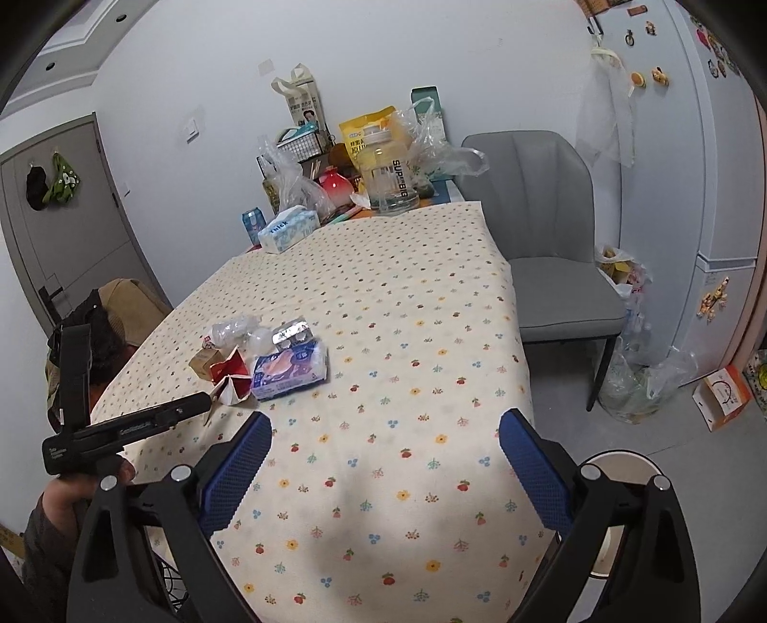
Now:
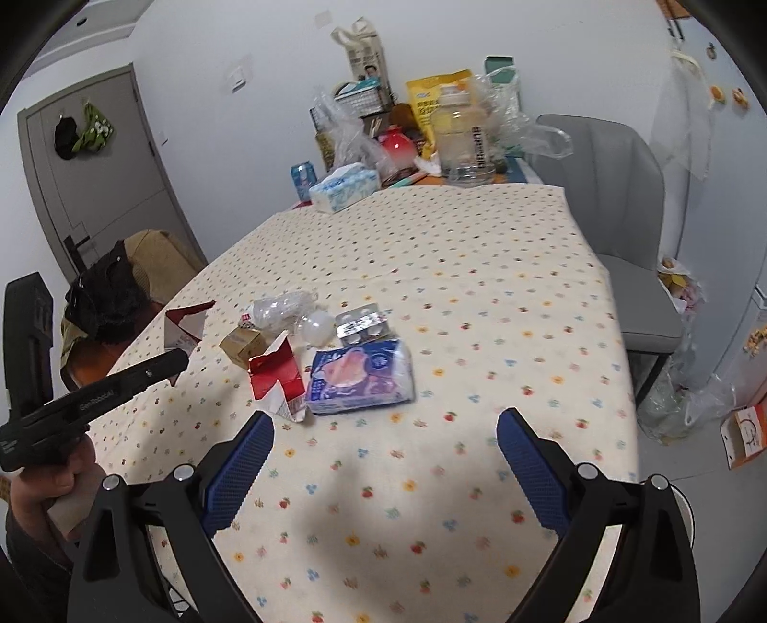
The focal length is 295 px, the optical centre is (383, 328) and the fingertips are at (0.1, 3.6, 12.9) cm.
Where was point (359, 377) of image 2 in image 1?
[287, 367]
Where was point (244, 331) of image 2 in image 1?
[206, 350]
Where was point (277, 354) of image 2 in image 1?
[231, 363]
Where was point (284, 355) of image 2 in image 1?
[237, 364]
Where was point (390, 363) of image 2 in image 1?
[309, 355]
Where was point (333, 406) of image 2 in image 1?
[270, 390]
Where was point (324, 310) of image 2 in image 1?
[267, 329]
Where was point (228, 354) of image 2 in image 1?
[195, 371]
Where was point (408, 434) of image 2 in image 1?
[325, 405]
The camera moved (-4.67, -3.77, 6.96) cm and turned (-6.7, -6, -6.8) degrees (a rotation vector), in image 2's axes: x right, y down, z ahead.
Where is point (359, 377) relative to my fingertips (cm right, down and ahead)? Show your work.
In image 1: (287, 367)
Lens distortion: small
Without the rotation = (287, 367) rotated by (6.7, 6, 6.8) degrees = (319, 322)
Parallax in y = 322 - 377 = -55 px
Pixels from centre = 322 - 328 = -6 px
Depth = (focal length · move down - pixels from centre · move ahead) / parallax = (295 · (-3.77) - (-6) · 6.96) / (-55) = (-1112.15 - (-41.76)) / (-55) = -1070.39 / (-55) = 19.5 cm
Right of the camera = (x - centre x) · depth / focal length = (359 - 383) · 19.5 / 295 = -1.6 cm
Down from the camera = (y - centre y) · depth / focal length = (377 - 328) · 19.5 / 295 = 3.2 cm
Offset = (right, down, depth) - fingertips = (-1.6, 3.2, 19.5) - (0.1, 3.6, 12.9) = (-1.7, -0.4, 6.6) cm
Between the fingers? no
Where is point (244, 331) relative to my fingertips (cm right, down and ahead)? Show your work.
In image 1: (206, 350)
Lens distortion: large, but it mostly cancels out here
Without the rotation = (206, 350) rotated by (6.7, 6, 6.8) degrees = (246, 297)
Parallax in y = 297 - 331 = -34 px
Pixels from centre = 297 - 328 = -31 px
Depth = (focal length · move down - pixels from centre · move ahead) / parallax = (295 · (-3.77) - (-31) · 6.96) / (-34) = (-1112.15 - (-215.76)) / (-34) = -896.39 / (-34) = 26.4 cm
Right of the camera ≈ -13.6 cm
Down from the camera ≈ 0.3 cm
Offset = (right, down, depth) - fingertips = (-13.6, 0.3, 26.4) - (0.1, 3.6, 12.9) = (-13.7, -3.3, 13.5) cm
Between the fingers? no
